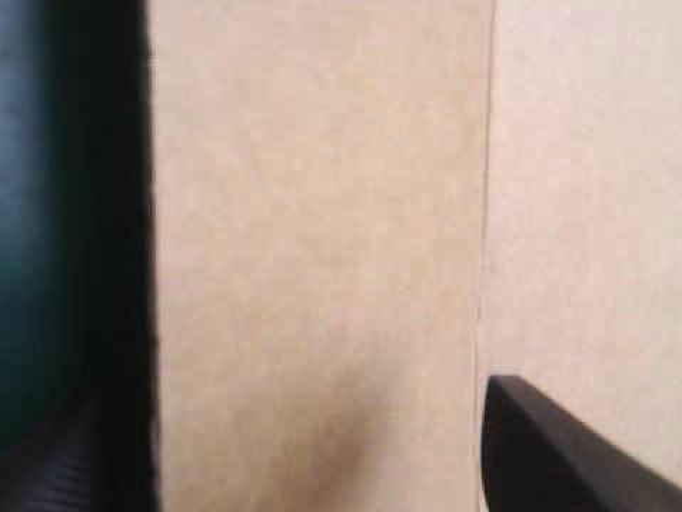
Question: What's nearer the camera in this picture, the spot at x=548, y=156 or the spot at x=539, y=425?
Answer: The spot at x=539, y=425

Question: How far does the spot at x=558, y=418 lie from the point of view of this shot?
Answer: 10.4 cm

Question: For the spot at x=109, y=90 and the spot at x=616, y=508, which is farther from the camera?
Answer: The spot at x=109, y=90

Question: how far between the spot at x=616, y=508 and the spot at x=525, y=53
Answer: 12.5 cm

